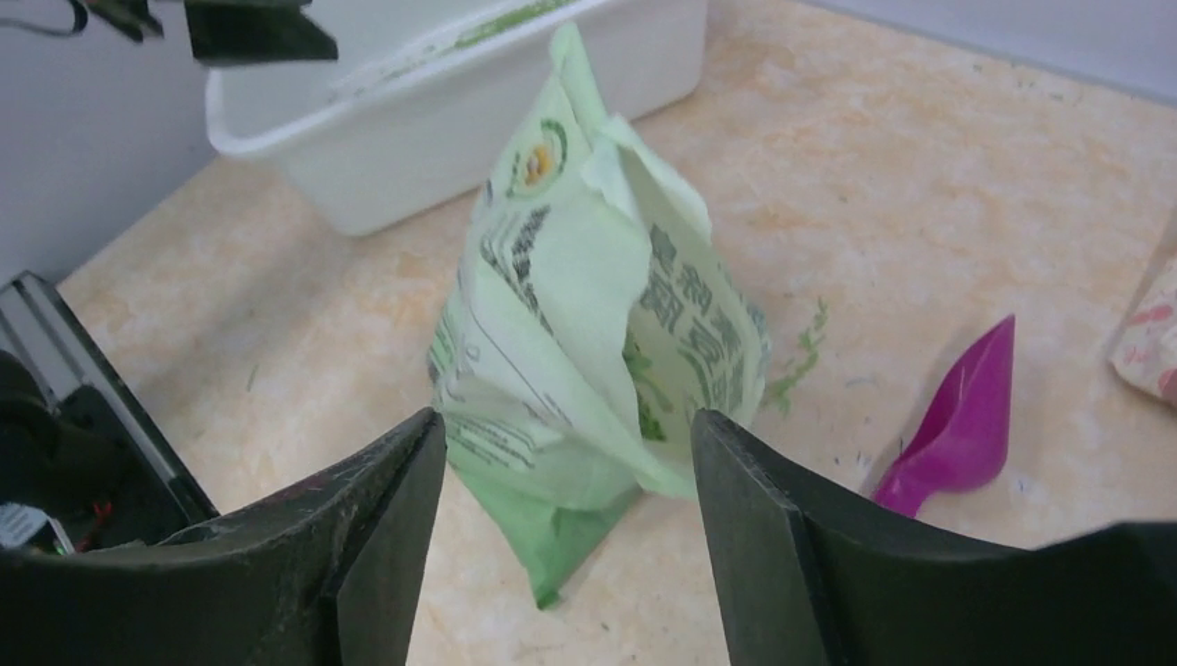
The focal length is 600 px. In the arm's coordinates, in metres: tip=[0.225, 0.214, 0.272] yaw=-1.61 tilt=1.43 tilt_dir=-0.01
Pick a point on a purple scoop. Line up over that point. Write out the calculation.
Purple scoop: at (950, 461)
Where the gripper would land: (657, 593)
Offset right in the picture ≈ 0.167 m
Offset up in the picture ≈ 0.054 m
Picture right, in the arm's axes = (cos(yaw), sin(yaw)) = (cos(-1.61), sin(-1.61)) = (-0.039, -0.999)
Picture up, in the arm's axes = (-sin(yaw), cos(yaw)) = (0.999, -0.039)
Move = offset right * picture right + offset up * picture up = 0.167 * (-0.039, -0.999) + 0.054 * (0.999, -0.039) = (0.047, -0.169) m
New position = tip + move = (0.225, 0.214) + (0.047, -0.169) = (0.272, 0.045) m
Length of the move = sqrt(0.047^2 + (-0.169)^2) = 0.175 m
Lined up before moving (within 0.02 m)? 0.175 >= 0.02, so no
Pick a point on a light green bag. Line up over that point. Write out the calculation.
Light green bag: at (603, 339)
Where the gripper would land: (657, 593)
Offset right in the picture ≈ 0.000 m
Offset up in the picture ≈ 0.057 m
Picture right, in the arm's axes = (cos(yaw), sin(yaw)) = (cos(-1.61), sin(-1.61)) = (-0.039, -0.999)
Picture up, in the arm's axes = (-sin(yaw), cos(yaw)) = (0.999, -0.039)
Move = offset right * picture right + offset up * picture up = 0.000 * (-0.039, -0.999) + 0.057 * (0.999, -0.039) = (0.057, -0.002) m
New position = tip + move = (0.225, 0.214) + (0.057, -0.002) = (0.282, 0.212) m
Length of the move = sqrt(0.057^2 + (-0.002)^2) = 0.057 m
Lined up before moving (within 0.02 m)? 0.057 >= 0.02, so no
